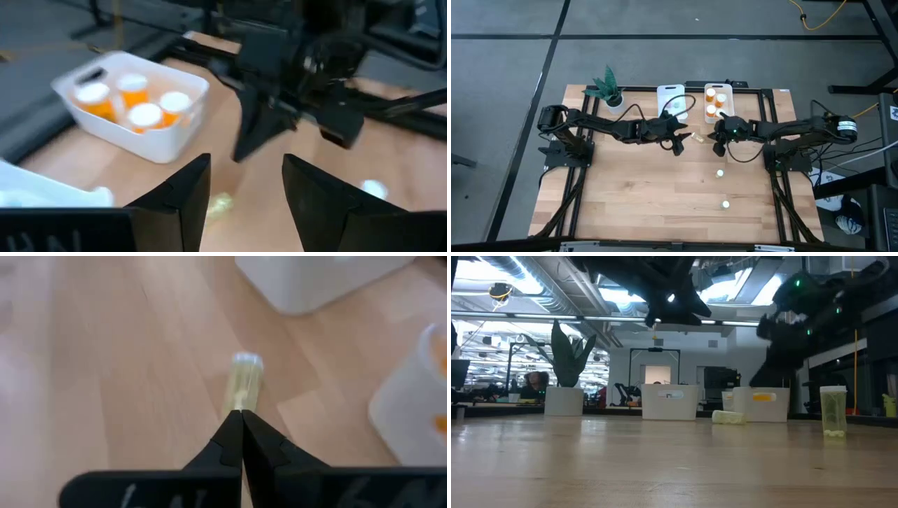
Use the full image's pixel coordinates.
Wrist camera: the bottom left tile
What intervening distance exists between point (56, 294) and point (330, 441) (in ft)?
1.144

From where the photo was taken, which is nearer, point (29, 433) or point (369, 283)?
point (29, 433)

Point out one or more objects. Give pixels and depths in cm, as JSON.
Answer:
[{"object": "bottle", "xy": [244, 378], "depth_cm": 19.5}]

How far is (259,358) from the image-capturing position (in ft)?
0.673

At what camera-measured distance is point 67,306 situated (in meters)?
0.269

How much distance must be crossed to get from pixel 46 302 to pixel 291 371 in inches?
11.89

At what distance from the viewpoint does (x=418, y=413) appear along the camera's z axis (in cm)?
12.1

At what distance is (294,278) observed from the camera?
0.187m

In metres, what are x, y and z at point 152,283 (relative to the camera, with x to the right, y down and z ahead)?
(-0.085, -0.118, 0.273)

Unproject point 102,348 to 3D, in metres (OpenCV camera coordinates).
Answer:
(-0.124, -0.033, 0.233)

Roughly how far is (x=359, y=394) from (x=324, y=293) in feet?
0.332

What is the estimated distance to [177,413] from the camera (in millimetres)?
192

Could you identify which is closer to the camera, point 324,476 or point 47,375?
point 324,476

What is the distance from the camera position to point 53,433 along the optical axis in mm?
195

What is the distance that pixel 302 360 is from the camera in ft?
0.665

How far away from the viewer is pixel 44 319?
10.35 inches

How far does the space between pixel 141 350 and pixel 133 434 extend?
0.282ft

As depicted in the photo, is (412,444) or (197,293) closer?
(412,444)
